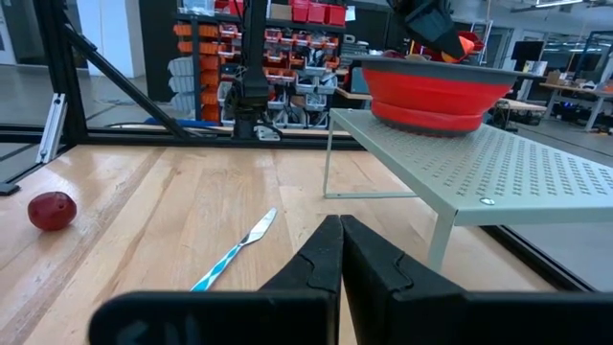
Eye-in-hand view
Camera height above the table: 0.25 meters
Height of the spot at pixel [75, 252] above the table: 0.00 meters
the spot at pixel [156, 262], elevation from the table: 0.00 meters
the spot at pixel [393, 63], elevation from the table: 0.23 meters
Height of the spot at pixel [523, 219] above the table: 0.15 meters
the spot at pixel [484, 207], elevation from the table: 0.16 meters
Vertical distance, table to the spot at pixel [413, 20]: 0.28 meters
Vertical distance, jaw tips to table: 0.19 meters
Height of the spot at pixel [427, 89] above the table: 0.21 meters
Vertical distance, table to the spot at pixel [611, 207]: 0.16 meters
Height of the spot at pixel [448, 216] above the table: 0.15 meters
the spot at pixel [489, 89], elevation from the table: 0.22 meters
